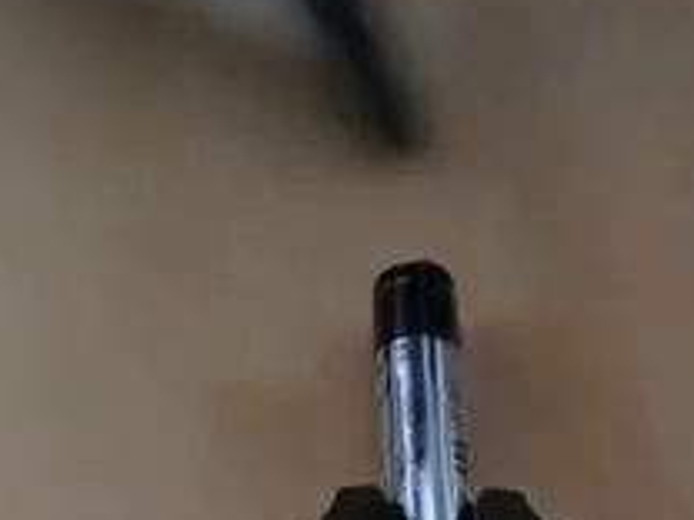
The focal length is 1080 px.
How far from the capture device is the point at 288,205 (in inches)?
5.83

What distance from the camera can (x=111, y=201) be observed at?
5.86 inches

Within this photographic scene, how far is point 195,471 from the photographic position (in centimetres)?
11.6

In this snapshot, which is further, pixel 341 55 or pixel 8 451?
pixel 341 55

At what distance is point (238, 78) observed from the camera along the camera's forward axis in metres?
0.170

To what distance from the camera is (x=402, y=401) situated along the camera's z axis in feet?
0.374

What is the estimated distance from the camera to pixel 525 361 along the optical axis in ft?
0.416

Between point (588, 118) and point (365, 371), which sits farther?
point (588, 118)

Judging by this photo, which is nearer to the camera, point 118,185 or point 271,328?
point 271,328

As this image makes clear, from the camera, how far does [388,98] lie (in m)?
0.152

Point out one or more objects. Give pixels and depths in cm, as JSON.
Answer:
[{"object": "battery", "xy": [415, 408], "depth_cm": 11.3}]

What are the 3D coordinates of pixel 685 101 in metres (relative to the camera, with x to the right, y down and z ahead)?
(0.050, -0.023, 0.163)

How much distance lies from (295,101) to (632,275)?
5.8cm

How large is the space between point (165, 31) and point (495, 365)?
87 millimetres

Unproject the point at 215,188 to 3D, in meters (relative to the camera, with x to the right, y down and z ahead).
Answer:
(-0.018, -0.010, 0.151)

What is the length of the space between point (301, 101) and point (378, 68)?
0.059 ft

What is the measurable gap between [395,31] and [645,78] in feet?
0.132

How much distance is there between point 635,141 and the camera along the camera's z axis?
15.7cm
